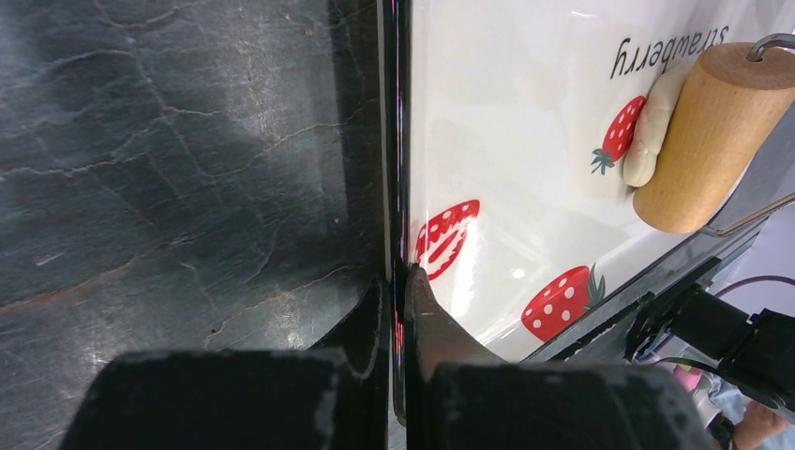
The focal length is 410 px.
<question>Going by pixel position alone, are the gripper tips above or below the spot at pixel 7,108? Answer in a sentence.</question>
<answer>In the picture, the gripper tips are below the spot at pixel 7,108.</answer>
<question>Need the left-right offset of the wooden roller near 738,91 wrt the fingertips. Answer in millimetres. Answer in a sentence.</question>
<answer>Laterally, the wooden roller near 738,91 lies away from the gripper tips by 143 mm right.</answer>
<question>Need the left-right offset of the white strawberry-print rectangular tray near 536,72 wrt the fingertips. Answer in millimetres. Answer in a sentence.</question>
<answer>Laterally, the white strawberry-print rectangular tray near 536,72 lies away from the gripper tips by 50 mm right.</answer>
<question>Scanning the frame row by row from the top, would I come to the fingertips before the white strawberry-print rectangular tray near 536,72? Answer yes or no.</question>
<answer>No.</answer>
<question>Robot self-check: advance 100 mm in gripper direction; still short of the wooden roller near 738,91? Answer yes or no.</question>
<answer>No</answer>
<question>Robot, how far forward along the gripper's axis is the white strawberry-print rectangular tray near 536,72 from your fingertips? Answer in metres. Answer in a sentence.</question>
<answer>Ignoring sideways offset, the white strawberry-print rectangular tray near 536,72 is ahead of the fingertips along the gripper's pointing direction by 0.054 m.</answer>
